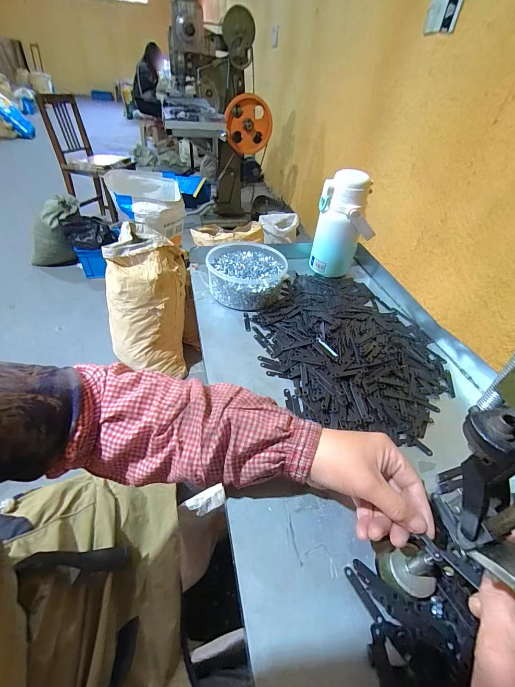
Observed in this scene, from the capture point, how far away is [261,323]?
0.523 m

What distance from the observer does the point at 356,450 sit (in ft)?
0.882

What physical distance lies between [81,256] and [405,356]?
211.7 centimetres

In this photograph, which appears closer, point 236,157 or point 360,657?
point 360,657

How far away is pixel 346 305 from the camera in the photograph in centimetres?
57.9

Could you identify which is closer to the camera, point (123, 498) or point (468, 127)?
point (123, 498)

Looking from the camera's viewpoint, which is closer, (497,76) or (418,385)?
(418,385)

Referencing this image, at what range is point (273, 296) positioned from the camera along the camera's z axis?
0.554 metres

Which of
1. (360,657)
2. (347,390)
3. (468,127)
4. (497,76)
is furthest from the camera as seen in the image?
(468,127)

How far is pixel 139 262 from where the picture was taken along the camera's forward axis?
1148 millimetres

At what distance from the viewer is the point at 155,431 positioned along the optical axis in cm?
28.0

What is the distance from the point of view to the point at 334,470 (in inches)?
10.32

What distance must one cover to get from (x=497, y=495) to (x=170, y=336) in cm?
127.1

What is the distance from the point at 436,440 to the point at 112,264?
3.880ft

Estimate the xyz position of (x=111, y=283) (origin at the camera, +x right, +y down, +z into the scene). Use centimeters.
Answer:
(-57.4, -23.4, 116.6)

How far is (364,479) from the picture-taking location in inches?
10.00

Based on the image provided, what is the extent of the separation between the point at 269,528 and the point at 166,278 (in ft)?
3.595

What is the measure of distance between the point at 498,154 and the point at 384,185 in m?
0.682

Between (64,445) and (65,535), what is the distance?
0.284 m

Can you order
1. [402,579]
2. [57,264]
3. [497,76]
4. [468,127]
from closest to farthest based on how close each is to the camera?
[402,579] < [497,76] < [468,127] < [57,264]

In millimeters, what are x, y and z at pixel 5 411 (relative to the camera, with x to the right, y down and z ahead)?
(-193, 52, 228)

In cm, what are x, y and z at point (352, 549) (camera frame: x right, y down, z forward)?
(9.1, 19.8, 28.5)

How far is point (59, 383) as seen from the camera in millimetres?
268
